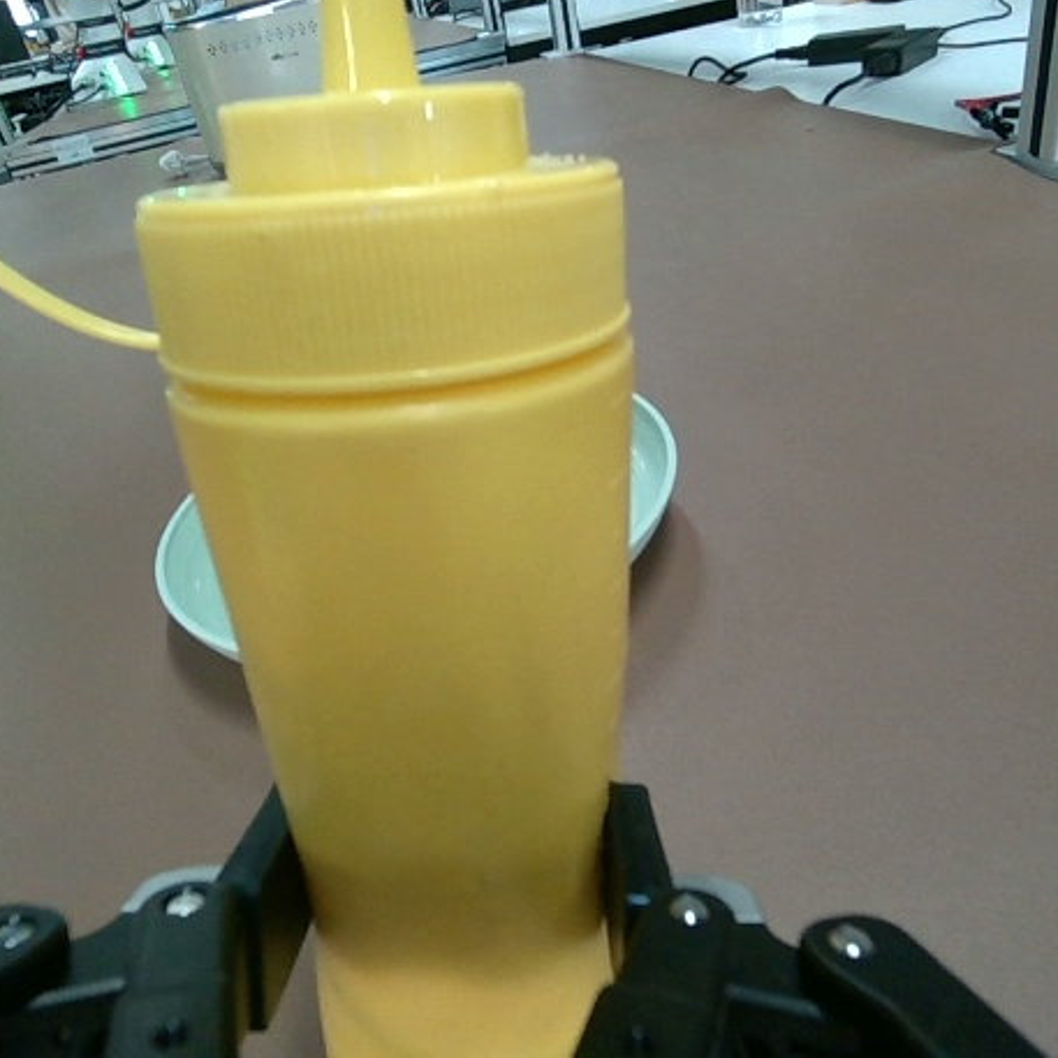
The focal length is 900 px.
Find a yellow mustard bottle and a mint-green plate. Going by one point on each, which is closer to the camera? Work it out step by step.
Yellow mustard bottle: pixel (394, 311), depth ≈ 7.4 cm
Mint-green plate: pixel (188, 589), depth ≈ 32.6 cm
Depths: 7.4 < 32.6
Closer to the camera: yellow mustard bottle
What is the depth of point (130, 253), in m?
0.88
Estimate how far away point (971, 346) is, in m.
0.41
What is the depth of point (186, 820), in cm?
25.9
